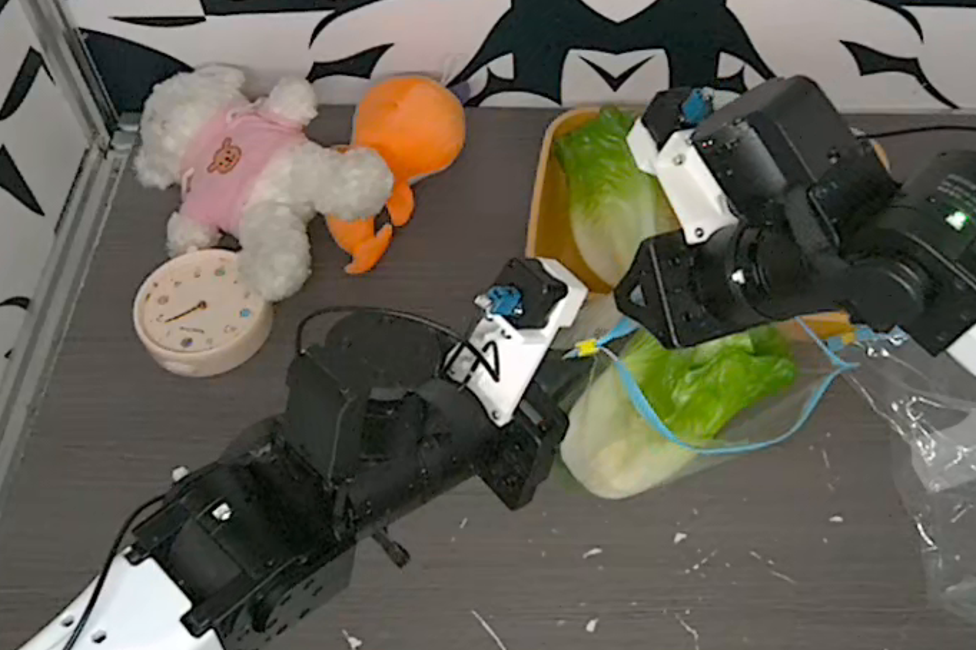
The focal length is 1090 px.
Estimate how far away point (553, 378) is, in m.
0.637
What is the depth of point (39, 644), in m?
0.469
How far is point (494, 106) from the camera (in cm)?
126.3
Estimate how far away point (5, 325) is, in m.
1.081
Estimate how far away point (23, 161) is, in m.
1.108
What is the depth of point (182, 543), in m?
0.504
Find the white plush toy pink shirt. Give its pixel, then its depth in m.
(242, 168), 1.068 m
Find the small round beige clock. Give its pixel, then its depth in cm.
(196, 314), 102.0 cm
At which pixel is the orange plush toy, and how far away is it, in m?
(415, 125), 1.119 m
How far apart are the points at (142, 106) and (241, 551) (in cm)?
73.8
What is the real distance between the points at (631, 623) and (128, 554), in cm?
48.1
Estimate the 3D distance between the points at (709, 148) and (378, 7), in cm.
71.1
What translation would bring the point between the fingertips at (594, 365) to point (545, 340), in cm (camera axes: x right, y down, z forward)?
-2.9, -2.7, -10.2
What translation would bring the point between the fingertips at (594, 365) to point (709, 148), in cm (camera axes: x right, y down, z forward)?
5.3, -12.8, -16.6
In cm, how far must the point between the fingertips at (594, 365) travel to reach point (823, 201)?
23.8
